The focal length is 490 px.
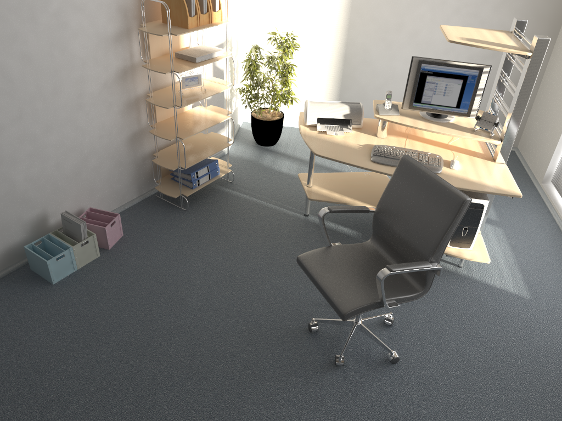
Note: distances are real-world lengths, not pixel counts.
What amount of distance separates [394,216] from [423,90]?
1197 mm

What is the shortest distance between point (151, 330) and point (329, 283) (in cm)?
113

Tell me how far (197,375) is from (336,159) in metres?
1.59

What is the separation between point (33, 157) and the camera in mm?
3088

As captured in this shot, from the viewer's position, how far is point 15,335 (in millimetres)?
2792

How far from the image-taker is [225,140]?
416 centimetres

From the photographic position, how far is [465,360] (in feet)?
9.25

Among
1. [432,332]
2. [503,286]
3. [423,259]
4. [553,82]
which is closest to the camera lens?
[423,259]

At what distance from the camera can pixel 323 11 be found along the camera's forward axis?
15.4 feet

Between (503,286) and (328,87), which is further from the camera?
(328,87)

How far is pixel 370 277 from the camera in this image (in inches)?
102

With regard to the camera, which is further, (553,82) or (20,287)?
(553,82)

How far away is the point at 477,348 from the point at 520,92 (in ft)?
5.26

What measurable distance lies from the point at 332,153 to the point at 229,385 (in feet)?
5.33

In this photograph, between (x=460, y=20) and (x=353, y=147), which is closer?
(x=353, y=147)

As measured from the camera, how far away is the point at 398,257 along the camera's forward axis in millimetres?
2700

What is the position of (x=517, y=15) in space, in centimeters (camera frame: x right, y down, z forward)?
(219, -181, 449)

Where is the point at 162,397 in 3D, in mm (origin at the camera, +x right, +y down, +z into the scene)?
(-611, 966, 2516)

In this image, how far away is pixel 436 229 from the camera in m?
2.41

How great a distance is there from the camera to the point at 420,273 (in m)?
2.55

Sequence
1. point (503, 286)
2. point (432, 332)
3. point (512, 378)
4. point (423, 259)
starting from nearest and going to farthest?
point (423, 259) < point (512, 378) < point (432, 332) < point (503, 286)

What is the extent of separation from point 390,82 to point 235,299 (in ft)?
9.85

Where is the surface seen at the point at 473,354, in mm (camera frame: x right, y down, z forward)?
(1134, 847, 2862)
